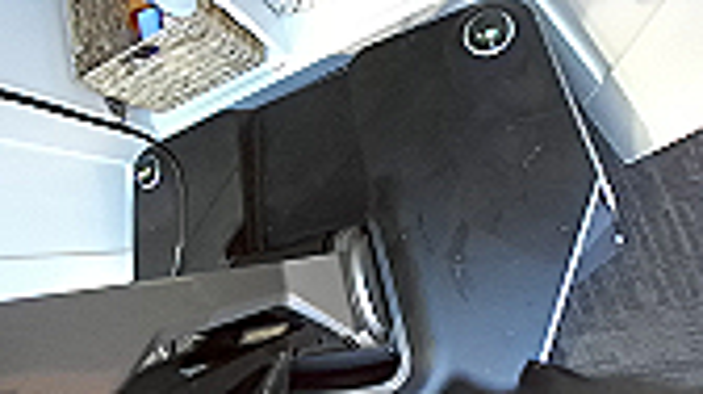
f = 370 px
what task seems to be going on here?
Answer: it's not clear, but the gripper seems to be held over a black surface.
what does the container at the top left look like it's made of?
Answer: woven wicker or straw
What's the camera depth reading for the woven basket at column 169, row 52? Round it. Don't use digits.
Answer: sixty-six centimetres
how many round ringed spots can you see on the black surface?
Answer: two
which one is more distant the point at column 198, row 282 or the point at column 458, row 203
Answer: the point at column 458, row 203
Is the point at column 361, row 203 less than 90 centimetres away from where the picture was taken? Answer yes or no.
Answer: yes
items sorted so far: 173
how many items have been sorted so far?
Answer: 173 items
